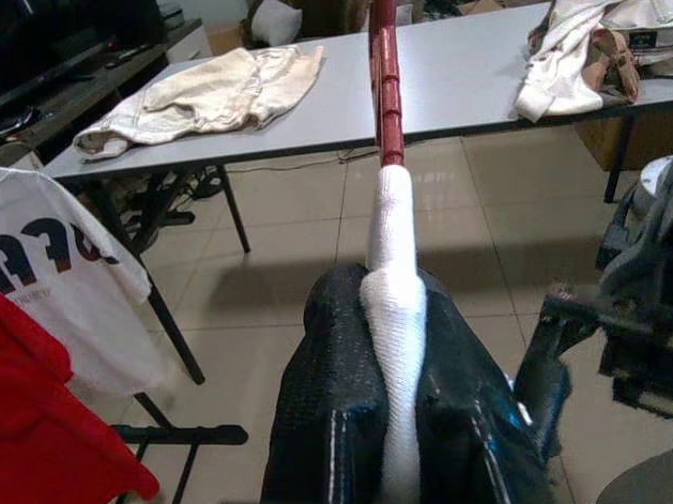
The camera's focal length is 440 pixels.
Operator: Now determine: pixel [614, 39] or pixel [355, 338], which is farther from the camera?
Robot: pixel [614, 39]
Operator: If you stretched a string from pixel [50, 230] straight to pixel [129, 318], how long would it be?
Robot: 22.1cm
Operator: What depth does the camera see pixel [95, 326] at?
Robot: 77.8cm
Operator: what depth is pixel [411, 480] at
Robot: 5.9cm
